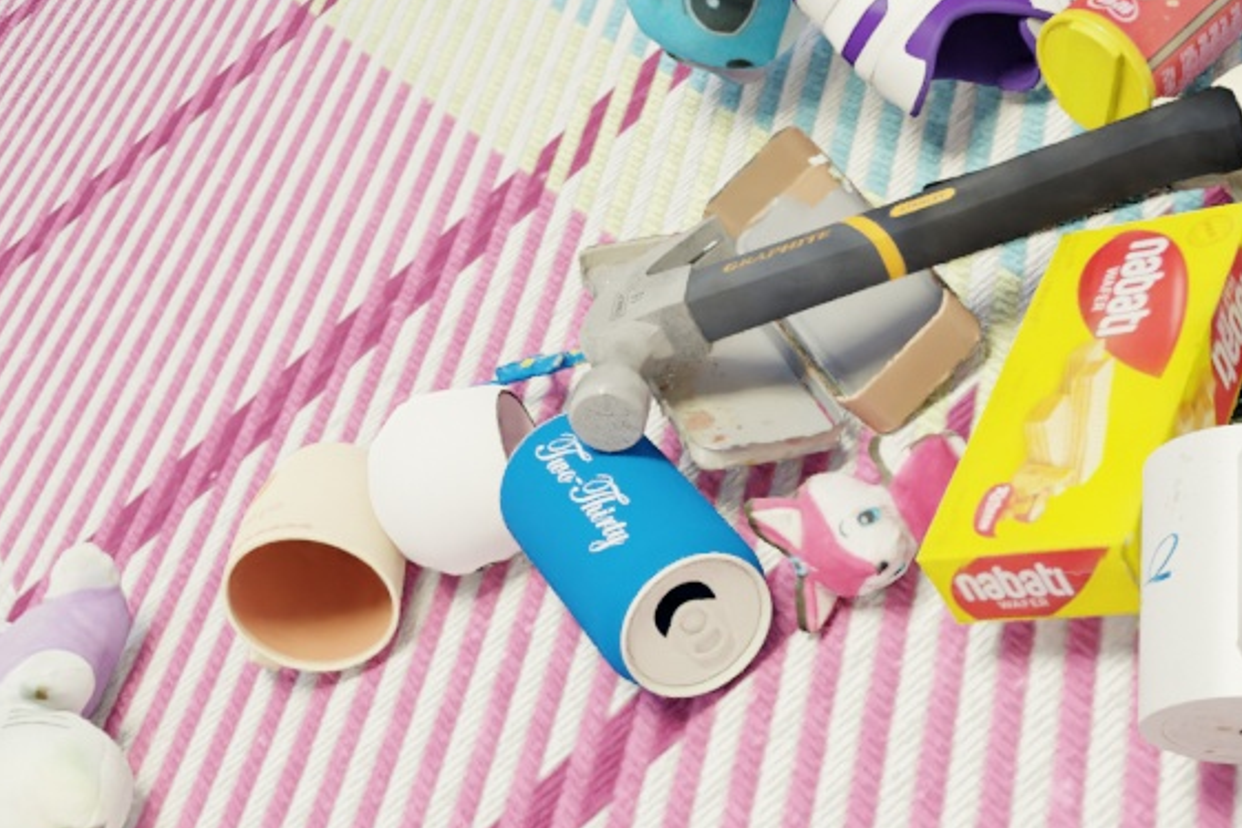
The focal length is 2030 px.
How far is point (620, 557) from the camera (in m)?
0.869
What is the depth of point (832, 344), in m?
0.962
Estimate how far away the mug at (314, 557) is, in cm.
102.7
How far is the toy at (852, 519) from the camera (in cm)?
85.3
